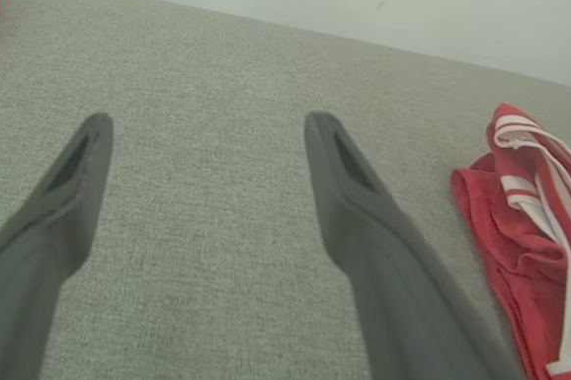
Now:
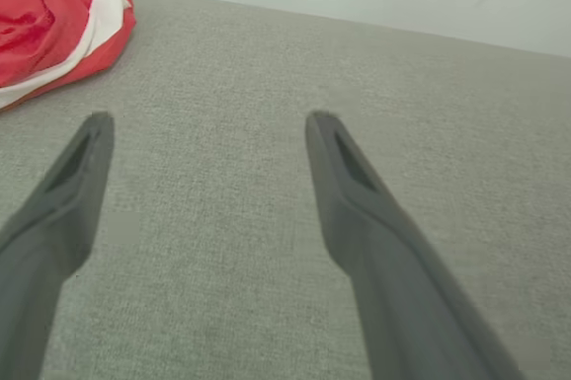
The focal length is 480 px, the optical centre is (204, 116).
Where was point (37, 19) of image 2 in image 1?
out of view
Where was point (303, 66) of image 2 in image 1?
[182, 63]
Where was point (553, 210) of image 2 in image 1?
[415, 216]
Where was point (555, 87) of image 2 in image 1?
[430, 88]
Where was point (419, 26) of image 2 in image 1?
[315, 23]
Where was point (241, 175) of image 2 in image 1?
hidden
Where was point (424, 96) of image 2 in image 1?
[302, 97]
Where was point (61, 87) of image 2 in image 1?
out of view
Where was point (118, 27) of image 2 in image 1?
out of view
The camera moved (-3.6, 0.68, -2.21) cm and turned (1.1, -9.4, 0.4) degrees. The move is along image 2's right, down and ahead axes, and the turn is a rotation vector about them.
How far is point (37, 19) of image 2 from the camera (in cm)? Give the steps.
Match in image 1: out of view, so can't triangulate
Estimated depth ≈ 31.9 cm
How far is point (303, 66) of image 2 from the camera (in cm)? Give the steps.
Match in image 1: (182, 63)
Lens distortion: small
Corrected for the turn = (182, 63) rotated by (-1.1, 9.4, -0.4) degrees = (261, 72)
Disparity in x = 261 - 303 = -42 px
Pixels from centre = 261 - 204 = 57 px
Depth = (focal length * move right - pixels from centre * move ahead) / disparity = (480 * (-3.6) - 57 * (-2.21)) / (-42) = (-1728 - (-125.97)) / (-42) = -1602.03 / (-42) = 38.1 cm
